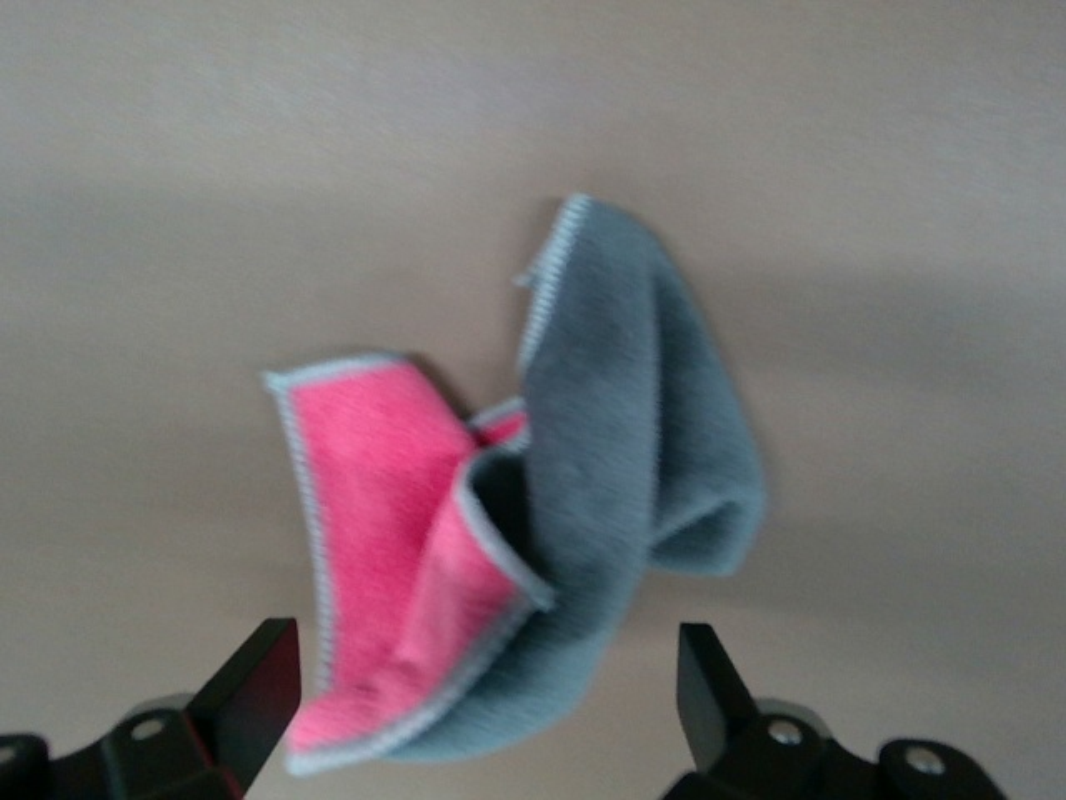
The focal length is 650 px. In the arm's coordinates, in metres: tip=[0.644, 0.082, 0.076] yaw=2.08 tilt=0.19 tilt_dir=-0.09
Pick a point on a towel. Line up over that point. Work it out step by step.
Towel: pixel (487, 549)
Going straight down, the gripper lands at: (495, 635)
Error right in the picture ≈ -0.004 m
Error up in the picture ≈ 0.018 m
Picture right, in the arm's axes = (cos(yaw), sin(yaw)) = (cos(2.08), sin(2.08)) = (-0.487, 0.873)
Picture up, in the arm's axes = (-sin(yaw), cos(yaw)) = (-0.873, -0.487)
Move = error right * picture right + error up * picture up = -0.004 * (-0.487, 0.873) + 0.018 * (-0.873, -0.487) = (-0.014, -0.012) m
Goal = tip + move = (0.644, 0.082) + (-0.014, -0.012) = (0.630, 0.070) m
Length of the move = sqrt((-0.014)^2 + (-0.012)^2) = 0.018 m
Already lined up (within 0.02 m)? 0.018 < 0.02, so yes
